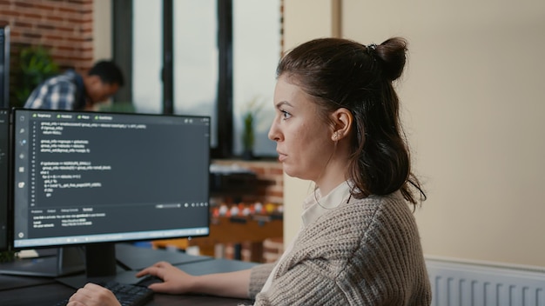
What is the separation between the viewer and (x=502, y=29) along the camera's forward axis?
6.43 feet

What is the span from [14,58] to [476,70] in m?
4.71

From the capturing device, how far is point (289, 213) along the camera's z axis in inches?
95.0

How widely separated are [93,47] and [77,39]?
0.53 ft

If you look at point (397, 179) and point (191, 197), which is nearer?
point (397, 179)

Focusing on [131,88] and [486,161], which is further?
[131,88]

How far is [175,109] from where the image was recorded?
18.9 ft

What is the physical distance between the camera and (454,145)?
207 cm

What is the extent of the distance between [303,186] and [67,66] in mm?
4370

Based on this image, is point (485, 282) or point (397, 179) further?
point (485, 282)

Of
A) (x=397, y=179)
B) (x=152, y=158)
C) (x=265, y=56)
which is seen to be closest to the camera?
(x=397, y=179)

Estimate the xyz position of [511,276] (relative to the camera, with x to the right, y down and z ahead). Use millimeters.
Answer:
(645, 332, 1864)

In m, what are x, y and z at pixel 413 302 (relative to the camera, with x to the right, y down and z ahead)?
(0.28, 0.30, 1.39)

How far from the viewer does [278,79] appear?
4.61ft

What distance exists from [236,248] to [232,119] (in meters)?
1.65

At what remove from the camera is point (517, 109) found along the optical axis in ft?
6.37

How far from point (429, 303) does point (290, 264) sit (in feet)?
1.10

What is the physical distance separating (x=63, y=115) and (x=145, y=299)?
498 mm

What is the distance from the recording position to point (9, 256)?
2.04m

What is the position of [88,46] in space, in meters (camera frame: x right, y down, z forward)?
(-1.67, -0.97, 6.28)

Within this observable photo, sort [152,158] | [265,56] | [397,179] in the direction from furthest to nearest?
[265,56] > [152,158] > [397,179]

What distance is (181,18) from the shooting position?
5691 mm

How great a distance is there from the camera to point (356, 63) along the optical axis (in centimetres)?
134
